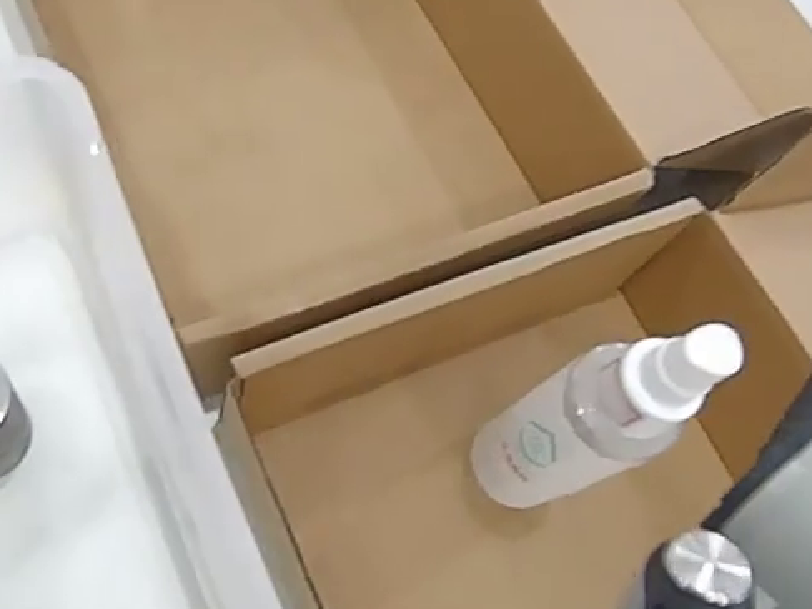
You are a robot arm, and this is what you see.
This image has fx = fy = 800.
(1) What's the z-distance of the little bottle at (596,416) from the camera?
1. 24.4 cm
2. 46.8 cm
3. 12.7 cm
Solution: 1.
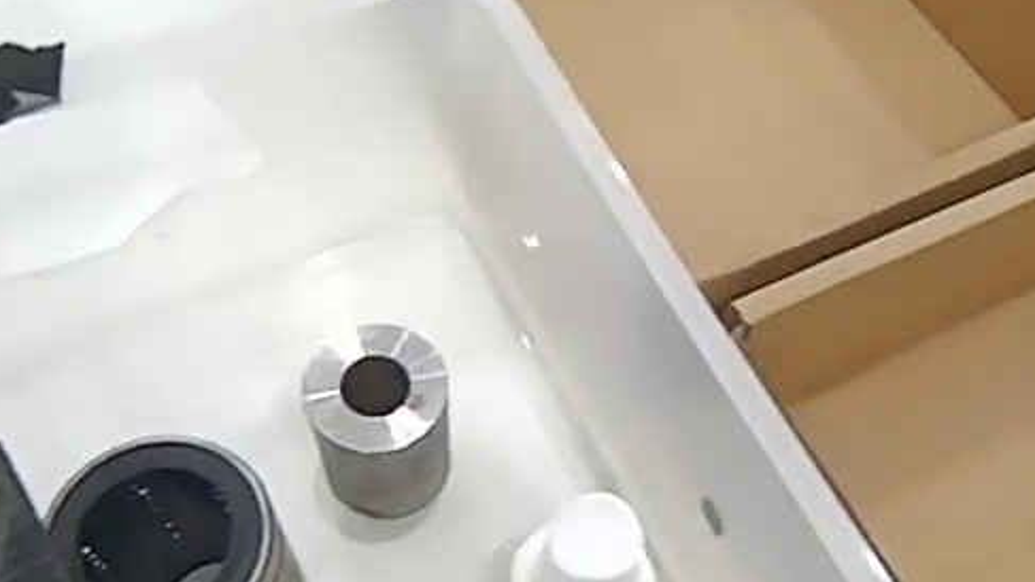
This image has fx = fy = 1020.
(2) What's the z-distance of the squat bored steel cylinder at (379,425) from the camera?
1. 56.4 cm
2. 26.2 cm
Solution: 2.
